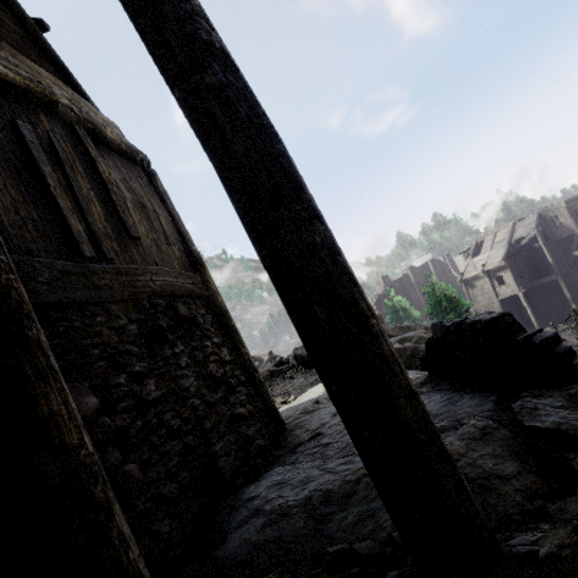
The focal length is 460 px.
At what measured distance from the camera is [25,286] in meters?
3.66

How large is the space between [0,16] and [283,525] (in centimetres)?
644

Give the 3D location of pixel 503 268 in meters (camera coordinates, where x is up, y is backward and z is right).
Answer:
(1.82, -40.00, 19.15)

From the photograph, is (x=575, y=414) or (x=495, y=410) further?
(x=495, y=410)

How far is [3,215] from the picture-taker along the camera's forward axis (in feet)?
12.8

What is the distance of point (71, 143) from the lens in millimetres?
5628

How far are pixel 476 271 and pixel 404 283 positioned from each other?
14277mm

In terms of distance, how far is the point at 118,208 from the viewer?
229 inches

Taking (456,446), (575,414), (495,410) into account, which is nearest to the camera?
(575,414)

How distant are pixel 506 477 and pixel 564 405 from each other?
0.78 m

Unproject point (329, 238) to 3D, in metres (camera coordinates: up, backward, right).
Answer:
(0.28, -2.49, 0.22)

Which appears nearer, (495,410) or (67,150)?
(495,410)

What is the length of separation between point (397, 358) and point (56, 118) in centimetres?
517

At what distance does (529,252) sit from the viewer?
41986 mm

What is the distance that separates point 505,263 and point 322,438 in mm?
38470

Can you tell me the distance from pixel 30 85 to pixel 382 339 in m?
4.98

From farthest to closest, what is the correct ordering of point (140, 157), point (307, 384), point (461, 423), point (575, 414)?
point (307, 384)
point (140, 157)
point (461, 423)
point (575, 414)

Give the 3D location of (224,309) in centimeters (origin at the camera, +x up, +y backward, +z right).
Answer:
(-32, -780, -107)

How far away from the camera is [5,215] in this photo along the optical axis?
154 inches

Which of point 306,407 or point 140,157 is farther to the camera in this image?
point 306,407

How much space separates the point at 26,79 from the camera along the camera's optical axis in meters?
5.09

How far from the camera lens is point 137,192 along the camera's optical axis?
6835 millimetres

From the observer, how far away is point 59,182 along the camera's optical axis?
4.99m
